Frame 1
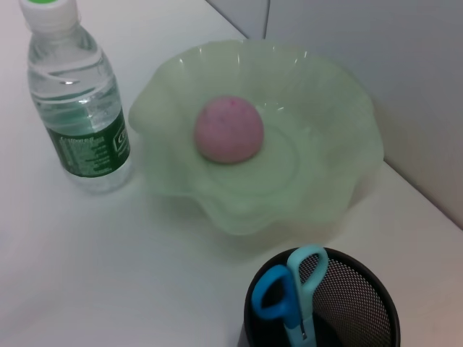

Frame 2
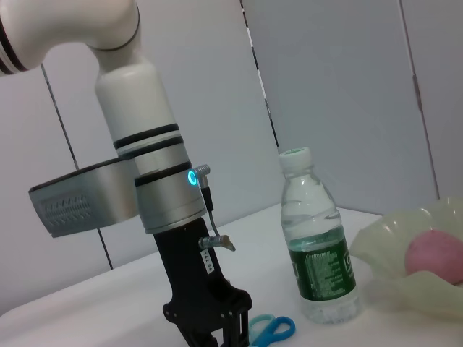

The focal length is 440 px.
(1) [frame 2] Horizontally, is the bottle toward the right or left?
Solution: right
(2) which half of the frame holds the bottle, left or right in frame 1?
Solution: left
